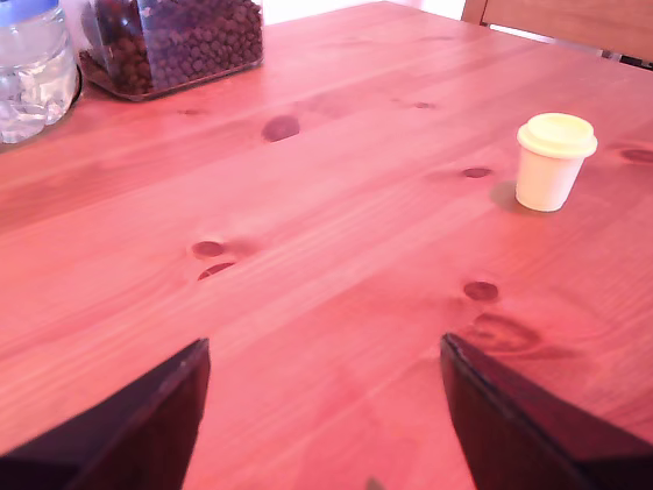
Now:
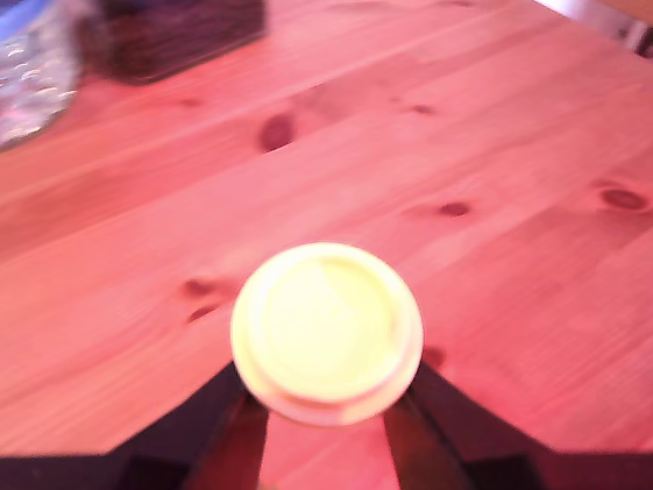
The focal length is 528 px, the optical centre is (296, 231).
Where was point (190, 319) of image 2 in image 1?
[202, 276]
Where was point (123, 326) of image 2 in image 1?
[126, 286]
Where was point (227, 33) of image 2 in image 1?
[224, 57]
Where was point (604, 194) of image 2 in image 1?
[623, 153]
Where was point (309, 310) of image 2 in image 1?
moved
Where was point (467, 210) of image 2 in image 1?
[488, 172]
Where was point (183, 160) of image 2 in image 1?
[186, 152]
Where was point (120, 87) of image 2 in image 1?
[118, 106]
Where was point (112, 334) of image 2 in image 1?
[113, 293]
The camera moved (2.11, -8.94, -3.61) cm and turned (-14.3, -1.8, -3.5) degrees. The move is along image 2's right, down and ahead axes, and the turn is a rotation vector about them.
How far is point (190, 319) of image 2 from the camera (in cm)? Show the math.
In image 1: (202, 276)
Lens distortion: small
Without the rotation = (202, 276) rotated by (14.3, 1.8, 3.5) degrees = (220, 138)
Disparity in y = 138 - 319 = -181 px
Pixels from centre = 138 - 231 = -93 px
Depth = (focal length * move down - pixels from centre * move ahead) / disparity = (528 * (-8.94) - (-93) * (-3.61)) / (-181) = (-4720.32 - 335.73) / (-181) = -5056.05 / (-181) = 27.9 cm
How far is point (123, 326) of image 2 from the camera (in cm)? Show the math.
In image 1: (126, 286)
Lens distortion: small
Without the rotation = (126, 286) rotated by (14.3, 1.8, 3.5) degrees = (144, 144)
Disparity in y = 144 - 326 = -182 px
Pixels from centre = 144 - 231 = -87 px
Depth = (focal length * move down - pixels from centre * move ahead) / disparity = (528 * (-8.94) - (-87) * (-3.61)) / (-182) = (-4720.32 - 314.07) / (-182) = -5034.39 / (-182) = 27.7 cm
